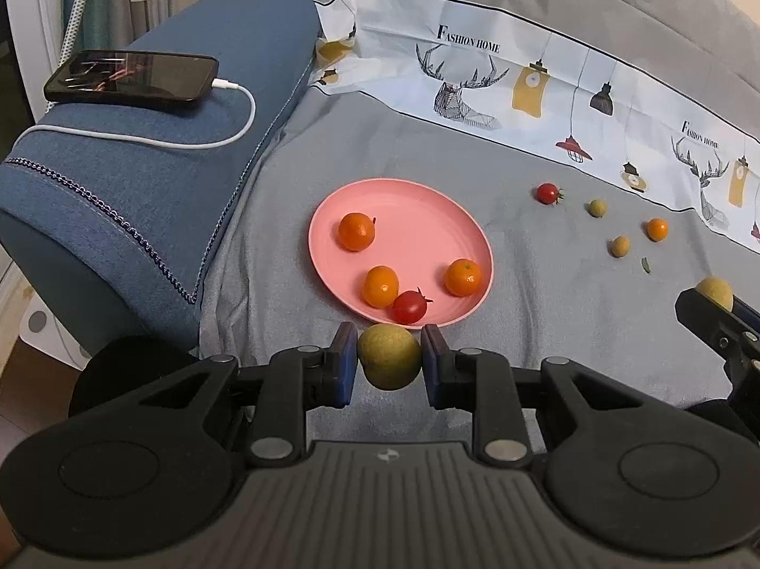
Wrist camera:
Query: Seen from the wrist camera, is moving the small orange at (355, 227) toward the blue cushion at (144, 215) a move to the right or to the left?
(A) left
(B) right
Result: (A) left
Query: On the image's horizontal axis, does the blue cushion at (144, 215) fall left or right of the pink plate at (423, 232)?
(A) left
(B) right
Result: (A) left
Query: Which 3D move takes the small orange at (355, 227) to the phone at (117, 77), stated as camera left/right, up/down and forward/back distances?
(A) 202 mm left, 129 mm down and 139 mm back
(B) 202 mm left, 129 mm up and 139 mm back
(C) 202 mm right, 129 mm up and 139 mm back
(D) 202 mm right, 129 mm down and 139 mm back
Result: (B) 202 mm left, 129 mm up and 139 mm back
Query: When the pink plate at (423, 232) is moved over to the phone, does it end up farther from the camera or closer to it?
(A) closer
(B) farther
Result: (A) closer
